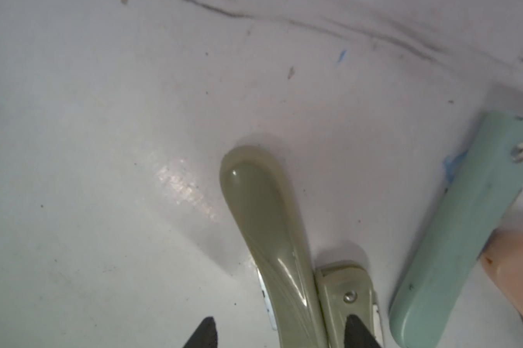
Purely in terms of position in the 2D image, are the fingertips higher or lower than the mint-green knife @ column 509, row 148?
lower
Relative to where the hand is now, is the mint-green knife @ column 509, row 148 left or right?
right
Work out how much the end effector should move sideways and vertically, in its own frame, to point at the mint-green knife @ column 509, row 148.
8 centimetres right and 6 centimetres up
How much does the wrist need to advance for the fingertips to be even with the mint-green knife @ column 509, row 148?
~2 centimetres
